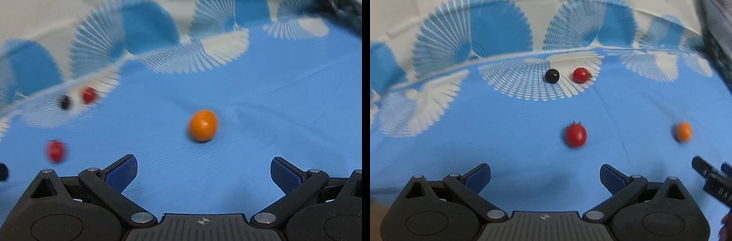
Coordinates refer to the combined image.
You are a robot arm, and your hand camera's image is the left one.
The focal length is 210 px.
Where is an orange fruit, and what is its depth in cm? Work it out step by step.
Position in the image: (202, 125)
Edge pixels: (197, 141), (208, 110)
Size in pixels = √((208 − 197)² + (141 − 110)²) = 33 px
Actual size ≈ 4.1 cm
Depth = focal length × actual size ÷ size in pixels = 210 × 4.1 ÷ 33 = 26.1 cm
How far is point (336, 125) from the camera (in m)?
0.24
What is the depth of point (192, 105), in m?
0.31
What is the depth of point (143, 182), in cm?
21.5
